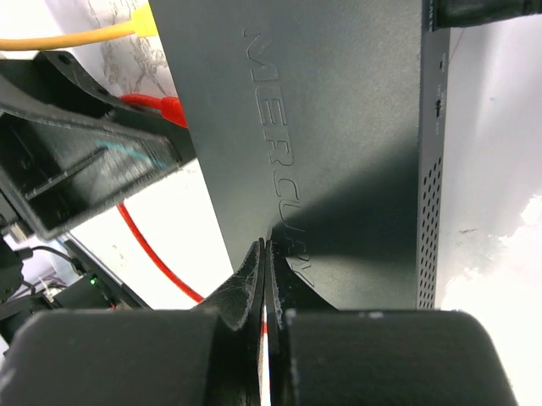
- distance to the spot at pixel (521,29) minus distance to the spot at pixel (353,359): 5 centimeters
- foreground pick, the spot at pixel (69,270) vs the spot at pixel (266,115): The spot at pixel (266,115)
- closest to lens, the spot at pixel (88,189) or the spot at pixel (308,221): The spot at pixel (308,221)
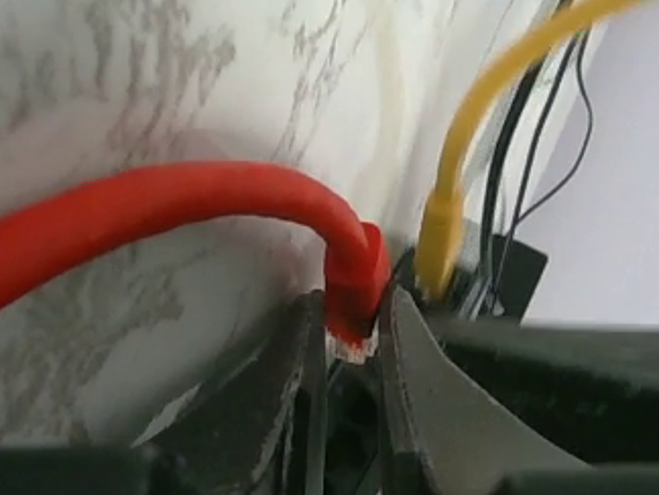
- distance to the spot at pixel (436,394) minus distance to the spot at pixel (17,351): 2 centimeters
- foreground pick, the spot at pixel (472,355) vs the spot at pixel (25,253): The spot at pixel (25,253)
- closest to lens, the spot at pixel (312,21) or the spot at pixel (228,371): The spot at pixel (312,21)
